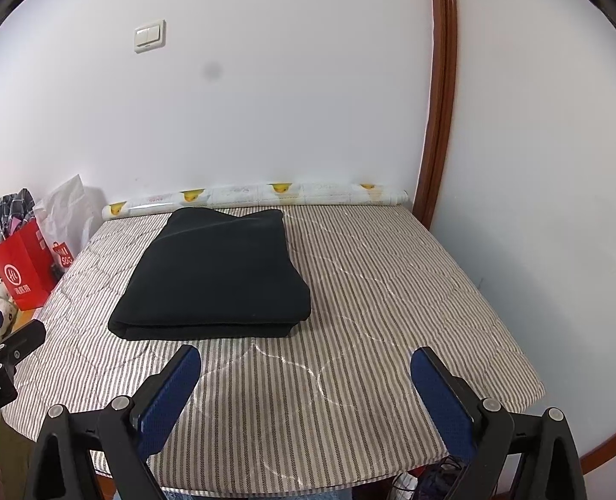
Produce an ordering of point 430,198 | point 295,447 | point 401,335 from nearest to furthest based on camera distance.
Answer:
point 295,447
point 401,335
point 430,198

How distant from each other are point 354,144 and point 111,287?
0.73 meters

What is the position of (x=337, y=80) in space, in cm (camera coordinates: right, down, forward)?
(8.6, -48.2, 63.7)

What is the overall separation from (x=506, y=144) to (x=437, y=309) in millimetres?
465

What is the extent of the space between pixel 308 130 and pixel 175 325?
2.013ft

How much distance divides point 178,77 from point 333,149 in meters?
0.50

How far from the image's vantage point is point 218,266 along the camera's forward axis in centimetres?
40.9

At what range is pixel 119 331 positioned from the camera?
0.976 feet

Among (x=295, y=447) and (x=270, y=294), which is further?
(x=270, y=294)

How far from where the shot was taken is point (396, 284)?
466 millimetres

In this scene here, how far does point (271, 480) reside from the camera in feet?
0.61

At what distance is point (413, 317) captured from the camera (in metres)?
0.40

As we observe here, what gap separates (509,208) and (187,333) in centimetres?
72.6

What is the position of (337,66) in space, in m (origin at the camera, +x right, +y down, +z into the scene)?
(0.085, -0.518, 0.614)

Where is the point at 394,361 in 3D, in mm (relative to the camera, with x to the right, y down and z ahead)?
(118, 148, 322)

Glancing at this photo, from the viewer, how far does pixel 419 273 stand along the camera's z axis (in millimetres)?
498

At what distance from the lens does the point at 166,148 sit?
2.096 feet

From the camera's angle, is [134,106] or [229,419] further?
[134,106]

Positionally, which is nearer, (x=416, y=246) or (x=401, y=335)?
(x=401, y=335)

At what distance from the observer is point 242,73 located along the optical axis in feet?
1.91

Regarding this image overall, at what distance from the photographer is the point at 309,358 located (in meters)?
0.32

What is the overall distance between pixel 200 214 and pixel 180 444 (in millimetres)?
494

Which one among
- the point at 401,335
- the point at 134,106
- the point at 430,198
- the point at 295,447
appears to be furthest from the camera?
the point at 430,198
